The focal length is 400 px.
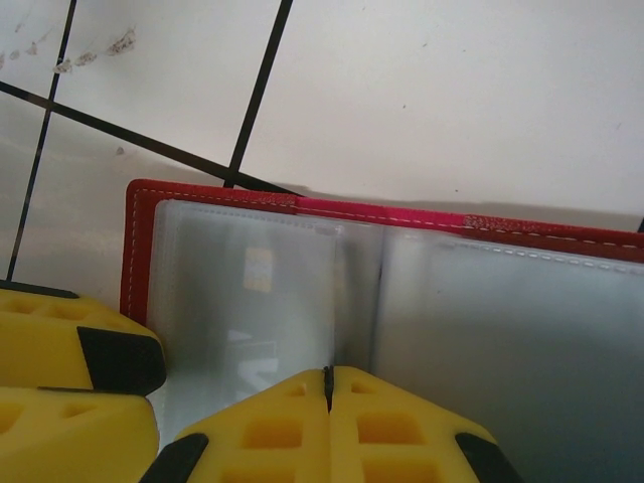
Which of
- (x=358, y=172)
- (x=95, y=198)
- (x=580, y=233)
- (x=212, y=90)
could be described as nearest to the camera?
(x=580, y=233)

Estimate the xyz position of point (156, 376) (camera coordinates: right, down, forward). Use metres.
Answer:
(-0.048, 0.038, 0.116)

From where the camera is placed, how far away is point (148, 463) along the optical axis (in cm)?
8.5

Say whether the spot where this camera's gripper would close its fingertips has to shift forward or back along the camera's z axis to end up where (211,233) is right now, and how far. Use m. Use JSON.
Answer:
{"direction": "forward", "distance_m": 0.023}

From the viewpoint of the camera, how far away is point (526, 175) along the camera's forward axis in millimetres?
84

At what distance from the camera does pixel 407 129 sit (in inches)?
3.75

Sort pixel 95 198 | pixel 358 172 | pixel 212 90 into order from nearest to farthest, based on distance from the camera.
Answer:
pixel 358 172 < pixel 212 90 < pixel 95 198

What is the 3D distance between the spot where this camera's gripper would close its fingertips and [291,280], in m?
0.030

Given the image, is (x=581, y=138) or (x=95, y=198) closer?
(x=581, y=138)

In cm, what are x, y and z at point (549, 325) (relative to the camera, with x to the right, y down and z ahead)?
(4.6, 1.6, 8.0)

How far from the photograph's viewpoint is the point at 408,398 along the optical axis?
0.241ft

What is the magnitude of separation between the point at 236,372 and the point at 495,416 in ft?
0.221

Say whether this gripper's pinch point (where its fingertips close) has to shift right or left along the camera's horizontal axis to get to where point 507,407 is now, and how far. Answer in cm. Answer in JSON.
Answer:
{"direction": "right", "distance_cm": 3.7}

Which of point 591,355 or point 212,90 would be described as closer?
point 591,355

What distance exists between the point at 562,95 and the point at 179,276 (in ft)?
0.359

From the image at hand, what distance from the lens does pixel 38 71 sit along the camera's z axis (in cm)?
16.3

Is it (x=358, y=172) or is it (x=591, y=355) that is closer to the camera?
(x=591, y=355)

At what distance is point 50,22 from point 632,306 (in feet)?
0.703

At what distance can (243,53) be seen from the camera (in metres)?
0.117

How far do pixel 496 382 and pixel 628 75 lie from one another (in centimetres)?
6.6

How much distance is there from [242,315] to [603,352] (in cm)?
8.5

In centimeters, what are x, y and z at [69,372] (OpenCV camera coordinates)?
(-6.8, 3.5, 10.7)

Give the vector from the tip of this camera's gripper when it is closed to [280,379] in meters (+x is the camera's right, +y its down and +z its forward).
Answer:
(-0.013, 0.001, 0.013)

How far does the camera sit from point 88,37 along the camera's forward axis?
0.149 m

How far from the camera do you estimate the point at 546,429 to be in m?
0.080

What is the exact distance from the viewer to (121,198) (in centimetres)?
14.0
